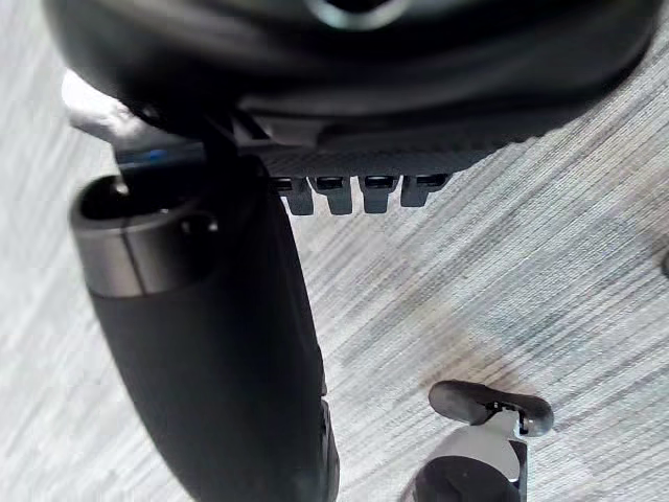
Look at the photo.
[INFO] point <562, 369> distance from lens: 19.8 inches
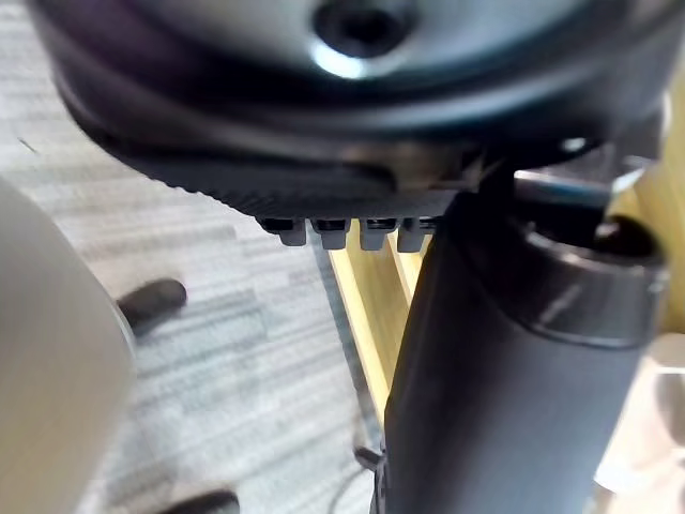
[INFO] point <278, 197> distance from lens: 2.5 inches
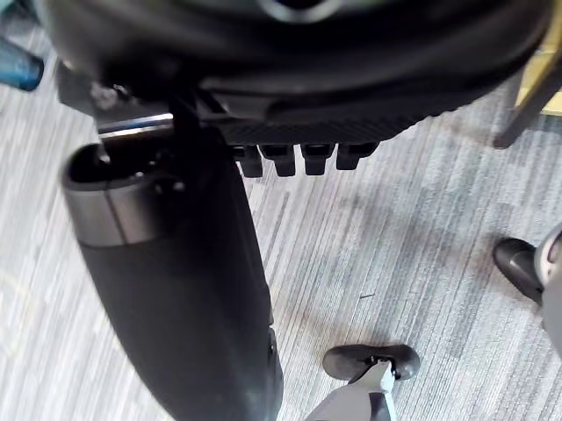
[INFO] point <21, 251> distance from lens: 41.5 inches
